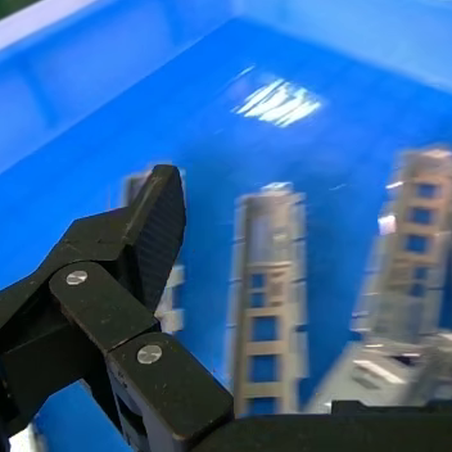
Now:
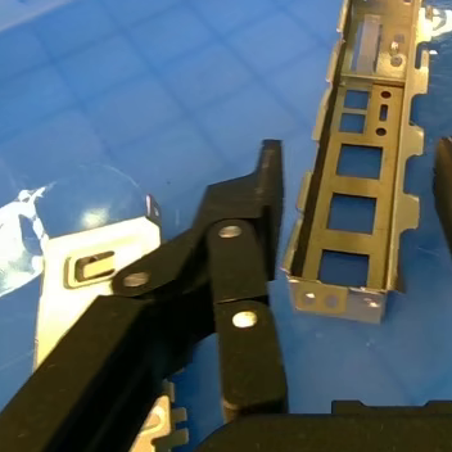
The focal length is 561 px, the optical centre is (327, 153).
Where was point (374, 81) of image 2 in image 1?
hidden
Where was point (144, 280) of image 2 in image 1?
on the gripper
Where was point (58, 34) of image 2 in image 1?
out of view
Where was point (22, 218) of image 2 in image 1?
out of view
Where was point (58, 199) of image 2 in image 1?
out of view
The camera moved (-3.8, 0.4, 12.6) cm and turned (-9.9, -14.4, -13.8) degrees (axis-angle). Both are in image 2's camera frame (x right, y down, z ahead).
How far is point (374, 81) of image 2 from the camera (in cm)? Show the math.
Same point in image 1: hidden, so can't triangulate
Estimated depth ≈ 20.7 cm
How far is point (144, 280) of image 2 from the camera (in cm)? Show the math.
Same point in image 1: it moves with the camera, so can't triangulate
Estimated depth ≈ 10.8 cm
